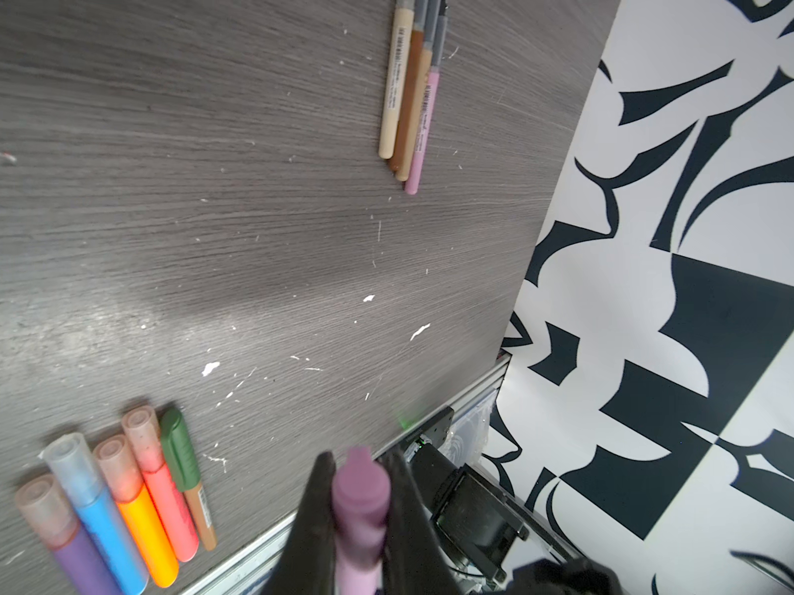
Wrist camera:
The green cap located at (177, 445) and the pale pink pen cap located at (41, 501): which of them is farther from the lens? Reply in plain English. The green cap.
The pale pink pen cap located at (41, 501) length? A rough figure will do. Reply in plain English. That's around 4cm.
